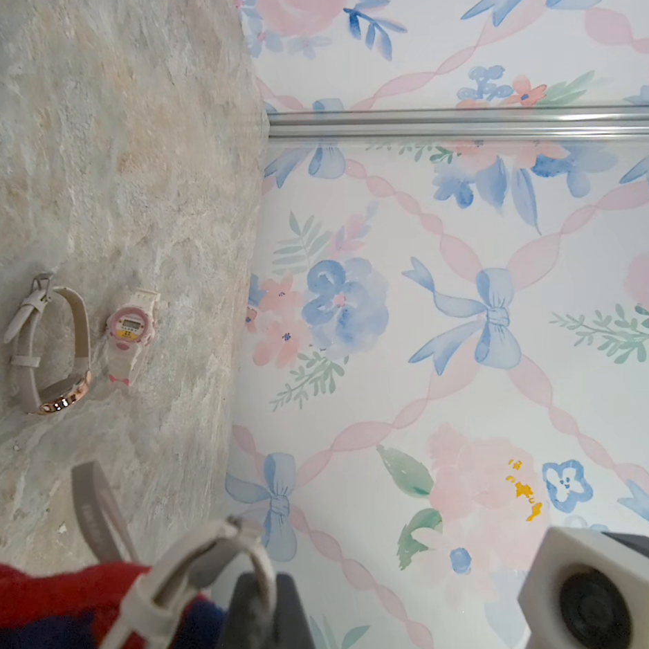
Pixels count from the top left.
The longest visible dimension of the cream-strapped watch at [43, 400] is seven centimetres.
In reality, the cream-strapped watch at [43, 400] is five centimetres wide.
